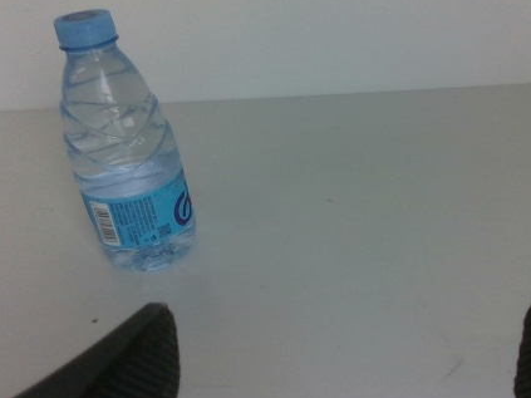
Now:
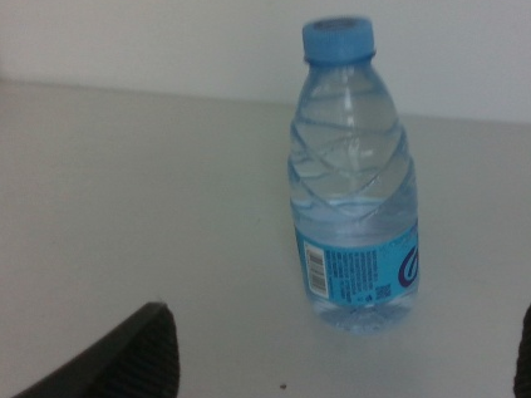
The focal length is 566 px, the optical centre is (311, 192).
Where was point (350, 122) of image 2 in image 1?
[110, 98]
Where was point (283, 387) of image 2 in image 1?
[94, 321]
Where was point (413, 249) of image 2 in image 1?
[183, 193]
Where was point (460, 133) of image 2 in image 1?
[224, 112]
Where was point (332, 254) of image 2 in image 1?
[114, 206]
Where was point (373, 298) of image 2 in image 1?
[157, 237]
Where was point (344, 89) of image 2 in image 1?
[99, 70]
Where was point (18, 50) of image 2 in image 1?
out of view
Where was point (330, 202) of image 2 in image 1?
[106, 164]
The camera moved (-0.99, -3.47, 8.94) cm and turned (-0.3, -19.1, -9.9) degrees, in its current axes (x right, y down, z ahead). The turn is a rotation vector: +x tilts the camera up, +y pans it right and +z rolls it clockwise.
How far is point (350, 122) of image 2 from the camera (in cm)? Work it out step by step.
In image 1: (110, 98)
Lens distortion: small
With the camera's turn undone = (110, 98) rotated by (0.3, 19.1, 9.9) degrees = (324, 84)
Disparity in y = 84 - 122 = -38 px
Pixels from centre = 84 - 192 = -108 px
Depth = (focal length × move down - pixels from centre × move ahead) / disparity = (566 × (-3.47) - (-108) × 8.94) / (-38) = (-1964.02 - (-965.52)) / (-38) = -998.5 / (-38) = 26.3 cm
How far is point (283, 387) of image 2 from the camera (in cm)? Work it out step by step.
In image 1: (94, 321)
Lens distortion: small
With the camera's turn undone = (94, 321) rotated by (0.3, 19.1, 9.9) degrees = (275, 288)
Disparity in y = 288 - 387 = -99 px
Pixels from centre = 288 - 192 = 96 px
Depth = (focal length × move down - pixels from centre × move ahead) / disparity = (566 × (-3.47) - 96 × 8.94) / (-99) = (-1964.02 - 858.24) / (-99) = -2822.26 / (-99) = 28.5 cm
